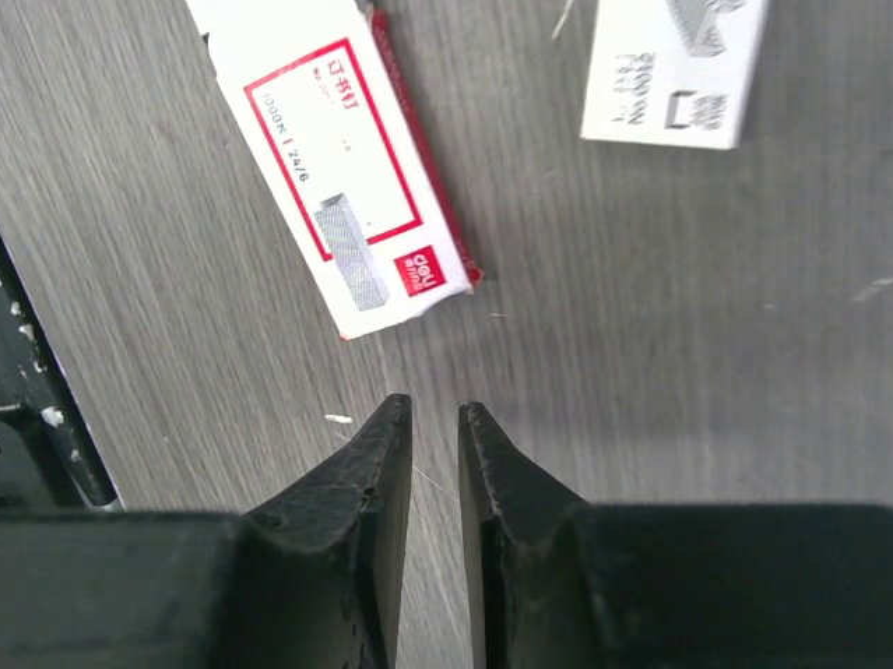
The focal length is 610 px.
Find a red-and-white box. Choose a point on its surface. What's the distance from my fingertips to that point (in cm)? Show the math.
Where the fingertips would meet: pixel (432, 414), depth ~ 14.9 cm
Red-and-white box: pixel (309, 76), depth ~ 13.1 cm
Ahead = object depth - fingertip depth = 13.1 - 14.9 = -1.8 cm
Right of the fingertips ~ -2.6 cm
Down from the fingertips ~ -7.6 cm
Total distance = sqrt(ahead**2 + right**2 + down**2) = sqrt((-1.8)**2 + (-2.6)**2 + (-7.6)**2) = 8.2 cm
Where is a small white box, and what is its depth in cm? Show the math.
Pixel: (675, 46)
Edges: (591, 62), (751, 74)
Size in the image = sqrt((751 - 591)**2 + (74 - 62)**2) = 160 px
True size ~ 3.0 cm
Distance = focal length * true size / size in the image = 610 * 3.0 / 160 = 11.4 cm
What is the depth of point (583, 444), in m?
0.17
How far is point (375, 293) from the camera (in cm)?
14.8
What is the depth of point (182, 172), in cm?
16.5
